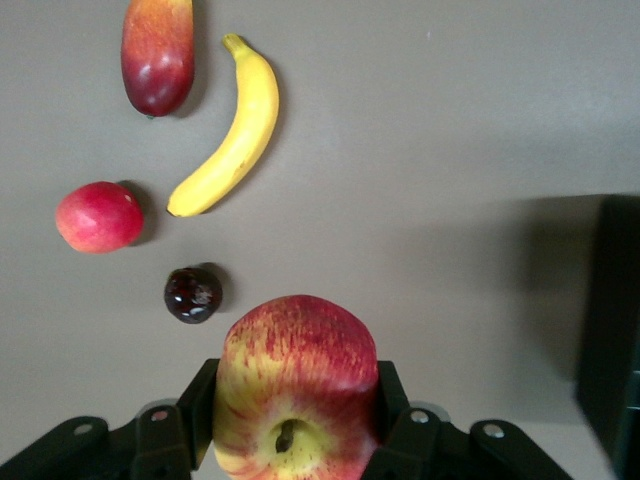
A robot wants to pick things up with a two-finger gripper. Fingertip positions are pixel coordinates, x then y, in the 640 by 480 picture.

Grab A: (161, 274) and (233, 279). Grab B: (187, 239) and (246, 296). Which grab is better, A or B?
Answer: A

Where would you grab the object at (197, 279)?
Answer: [[172, 260], [221, 319]]

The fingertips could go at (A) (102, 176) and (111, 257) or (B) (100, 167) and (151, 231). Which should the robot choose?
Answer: A

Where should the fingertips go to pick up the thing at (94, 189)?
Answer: [[88, 175], [117, 258]]

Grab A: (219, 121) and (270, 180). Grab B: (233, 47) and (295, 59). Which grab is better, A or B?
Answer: A

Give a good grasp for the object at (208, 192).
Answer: [[221, 136], [274, 158]]

